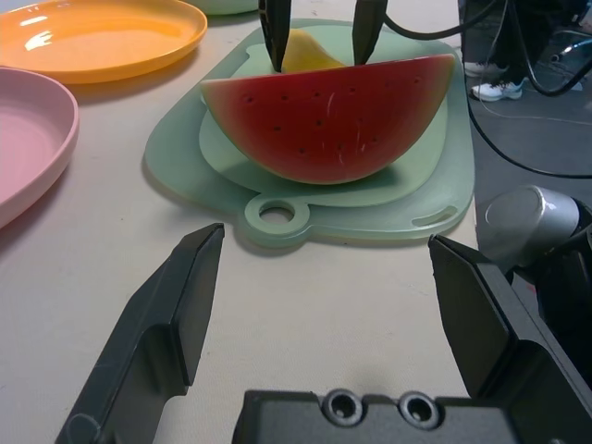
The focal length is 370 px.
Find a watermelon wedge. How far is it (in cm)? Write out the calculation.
Position in the image: (327, 125)
Endpoints: (228, 136), (434, 114)
Size in the image = sqrt((434 - 228)^2 + (136 - 114)^2) = 207 px
Physical size ≈ 11.1 cm
Distance from the camera = focal length * physical size / size in the image = 370 * 11.1 / 207 = 19.8 cm
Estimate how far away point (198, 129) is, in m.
0.26
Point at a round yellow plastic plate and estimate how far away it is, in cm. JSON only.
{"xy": [70, 41], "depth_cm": 36.1}
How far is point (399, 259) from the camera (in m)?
0.18
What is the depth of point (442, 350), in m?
0.15
